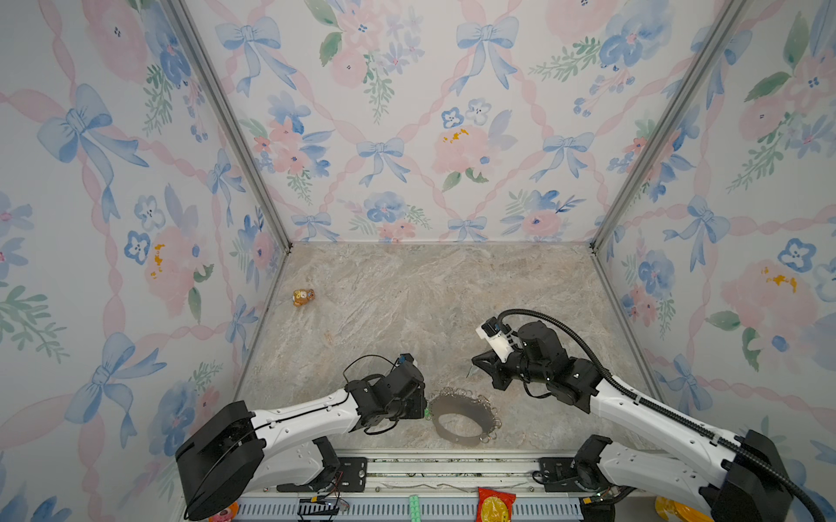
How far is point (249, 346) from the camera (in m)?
1.020
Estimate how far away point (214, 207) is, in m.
0.845
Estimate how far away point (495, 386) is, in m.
0.701
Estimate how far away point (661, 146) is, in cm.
93.1
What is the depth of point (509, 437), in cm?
81.5
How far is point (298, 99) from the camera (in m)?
0.866
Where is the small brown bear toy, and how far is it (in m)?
(300, 297), 1.036 m
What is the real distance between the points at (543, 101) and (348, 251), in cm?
78.7
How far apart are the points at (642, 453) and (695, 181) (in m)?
0.684
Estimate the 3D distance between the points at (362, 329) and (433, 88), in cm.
70.8
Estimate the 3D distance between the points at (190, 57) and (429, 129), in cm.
59.2
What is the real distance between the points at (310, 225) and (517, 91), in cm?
81.6
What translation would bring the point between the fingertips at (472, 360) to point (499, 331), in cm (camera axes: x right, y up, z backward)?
4.2, 8.7, 10.0
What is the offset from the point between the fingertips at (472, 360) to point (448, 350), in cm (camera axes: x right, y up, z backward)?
-4.4, -1.5, -17.9
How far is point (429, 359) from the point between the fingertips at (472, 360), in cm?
19.4
